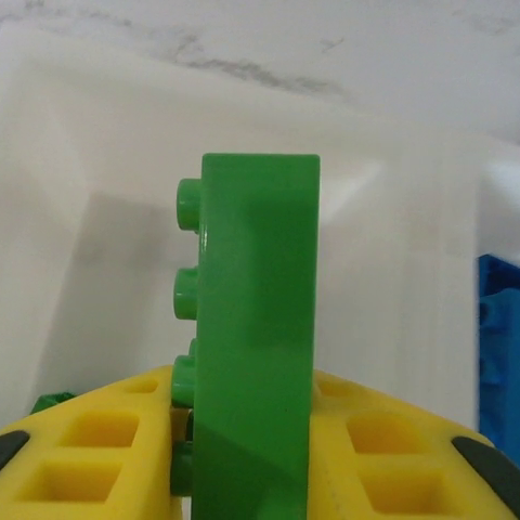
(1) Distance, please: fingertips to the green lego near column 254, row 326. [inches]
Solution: 1.3
